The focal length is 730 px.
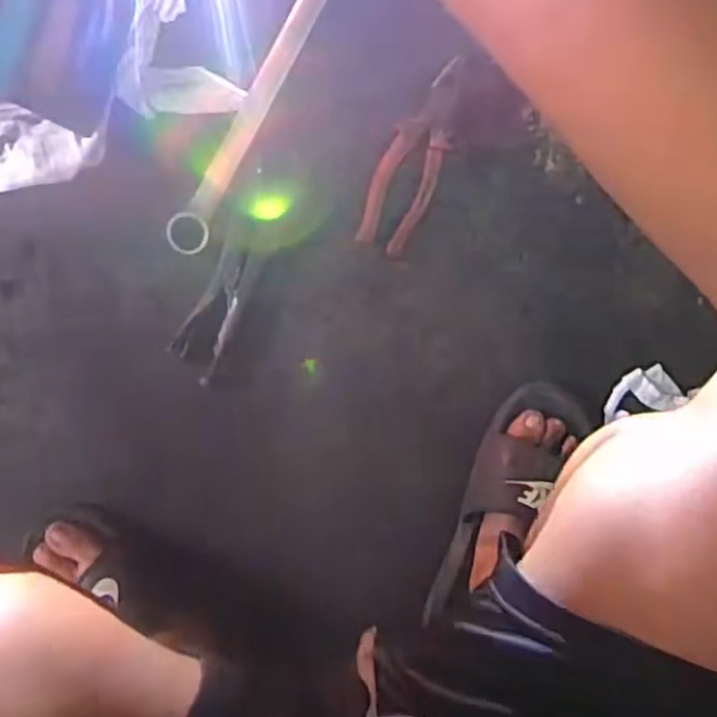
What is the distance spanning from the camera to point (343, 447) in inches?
29.14

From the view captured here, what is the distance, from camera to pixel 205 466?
700 millimetres

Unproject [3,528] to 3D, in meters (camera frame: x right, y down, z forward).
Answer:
(-0.337, 0.161, 0.696)

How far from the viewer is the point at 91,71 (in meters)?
0.633

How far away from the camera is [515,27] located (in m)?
0.292

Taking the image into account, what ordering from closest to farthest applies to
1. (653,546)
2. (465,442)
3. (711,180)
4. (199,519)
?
1. (711,180)
2. (653,546)
3. (199,519)
4. (465,442)

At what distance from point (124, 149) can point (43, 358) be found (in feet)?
0.687

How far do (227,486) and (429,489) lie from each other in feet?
0.674

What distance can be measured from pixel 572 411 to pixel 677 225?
0.482 m

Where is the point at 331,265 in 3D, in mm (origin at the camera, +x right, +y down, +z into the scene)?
(-27, -91, 718)

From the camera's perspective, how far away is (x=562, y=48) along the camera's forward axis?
284 mm

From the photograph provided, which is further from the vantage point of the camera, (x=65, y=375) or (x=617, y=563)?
(x=65, y=375)

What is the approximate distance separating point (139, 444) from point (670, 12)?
0.582 m

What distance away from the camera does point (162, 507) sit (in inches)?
27.44

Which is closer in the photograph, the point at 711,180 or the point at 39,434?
the point at 711,180

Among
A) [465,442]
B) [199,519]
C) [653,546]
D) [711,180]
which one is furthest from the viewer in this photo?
[465,442]

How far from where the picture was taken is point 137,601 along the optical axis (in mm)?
682

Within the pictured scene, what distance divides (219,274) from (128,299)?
3.49 inches

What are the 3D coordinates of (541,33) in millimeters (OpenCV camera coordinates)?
(71, -127, 287)

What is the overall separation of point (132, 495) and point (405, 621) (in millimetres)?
296

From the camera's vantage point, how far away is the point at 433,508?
2.479 ft

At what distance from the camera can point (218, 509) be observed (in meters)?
0.701

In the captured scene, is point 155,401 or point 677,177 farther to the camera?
point 155,401
